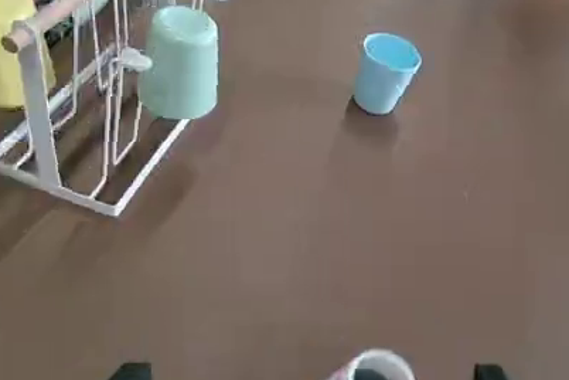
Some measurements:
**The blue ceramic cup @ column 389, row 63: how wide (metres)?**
Somewhere near 0.066 m.

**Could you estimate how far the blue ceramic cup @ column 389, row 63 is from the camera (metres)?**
Around 0.739 m.

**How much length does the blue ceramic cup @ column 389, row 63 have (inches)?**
Roughly 4.1 in at its longest.

